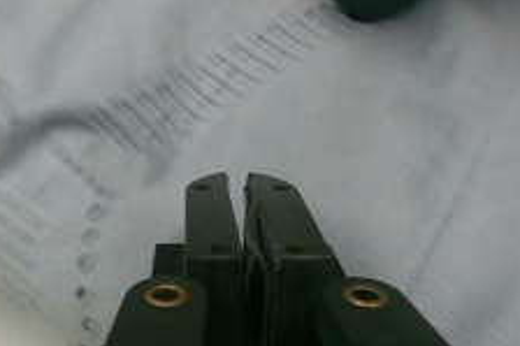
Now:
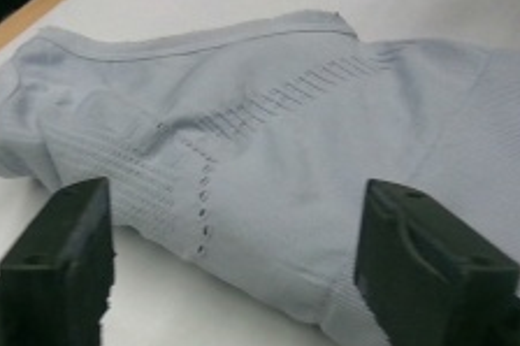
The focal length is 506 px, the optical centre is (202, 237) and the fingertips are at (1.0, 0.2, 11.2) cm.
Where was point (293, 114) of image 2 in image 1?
[245, 104]
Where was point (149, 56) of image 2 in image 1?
out of view
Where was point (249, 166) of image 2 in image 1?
[167, 205]
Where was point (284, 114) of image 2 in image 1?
[230, 104]
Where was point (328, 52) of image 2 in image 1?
out of view
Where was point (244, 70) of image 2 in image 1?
[172, 17]
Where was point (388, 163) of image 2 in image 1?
[402, 197]
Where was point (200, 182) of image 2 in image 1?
[82, 237]
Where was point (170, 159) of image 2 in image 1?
[34, 183]
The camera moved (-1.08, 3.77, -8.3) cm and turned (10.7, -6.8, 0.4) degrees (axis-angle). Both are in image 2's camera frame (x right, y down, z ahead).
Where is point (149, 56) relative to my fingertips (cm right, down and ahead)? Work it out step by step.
Match in image 1: out of view, so can't triangulate
Depth by eye ≈ 27.9 cm
Right of the camera = (x − centre x) × depth / focal length = (149 − 202) × 27.9 / 506 = -2.9 cm
Down from the camera = (y − centre y) × depth / focal length = (56 − 237) × 27.9 / 506 = -10.0 cm
Offset = (right, down, depth) − fingertips = (-2.9, -10.0, 27.9) − (1.0, 0.2, 11.2) = (-3.9, -10.2, 16.7) cm
Is that point where the fingertips would close? no
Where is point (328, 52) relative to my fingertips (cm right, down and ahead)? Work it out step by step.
Match in image 1: out of view, so can't triangulate
Depth by eye ≈ 24.3 cm
Right of the camera = (x − centre x) × depth / focal length = (328 − 202) × 24.3 / 506 = 6.1 cm
Down from the camera = (y − centre y) × depth / focal length = (52 − 237) × 24.3 / 506 = -8.9 cm
Offset = (right, down, depth) − fingertips = (6.1, -8.9, 24.3) − (1.0, 0.2, 11.2) = (5.1, -9.1, 13.1) cm
Is that point where the fingertips would close? no
